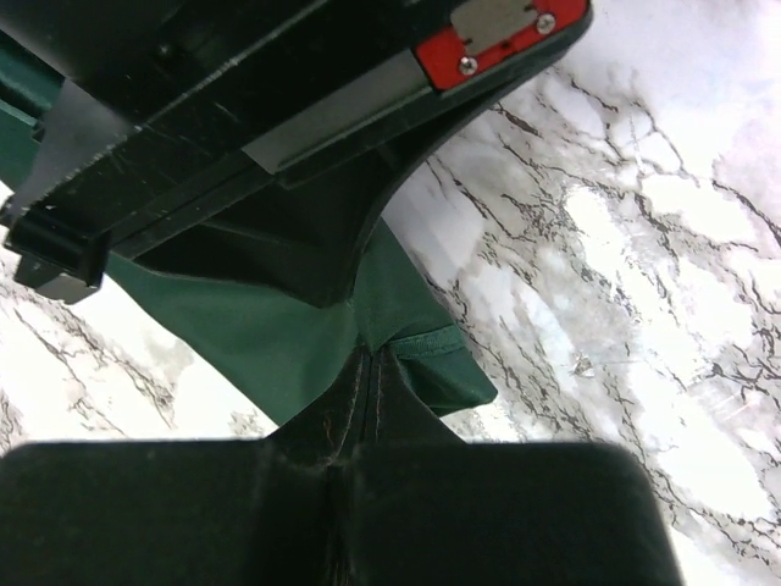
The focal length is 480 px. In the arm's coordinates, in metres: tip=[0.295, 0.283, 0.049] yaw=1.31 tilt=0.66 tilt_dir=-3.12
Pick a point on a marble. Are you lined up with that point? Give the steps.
Marble: at (592, 228)
Where the gripper would land if lowered straight down: (396, 326)
Error right in the picture ≈ 0.067 m
Error up in the picture ≈ 0.037 m
Picture right, in the arm's axes = (cos(yaw), sin(yaw)) = (cos(1.31), sin(1.31)) = (0.258, 0.966)
Picture up, in the arm's axes = (-sin(yaw), cos(yaw)) = (-0.966, 0.258)
Move = error right × picture right + error up × picture up = 0.067 × (0.258, 0.966) + 0.037 × (-0.966, 0.258) = (-0.018, 0.074) m
Goal = tip + move = (0.295, 0.283) + (-0.018, 0.074) = (0.277, 0.357) m
Distance to move = √((-0.018)² + 0.074²) = 0.076 m
Lined up (within 0.02 m)? 0.076 ≥ 0.02, so no
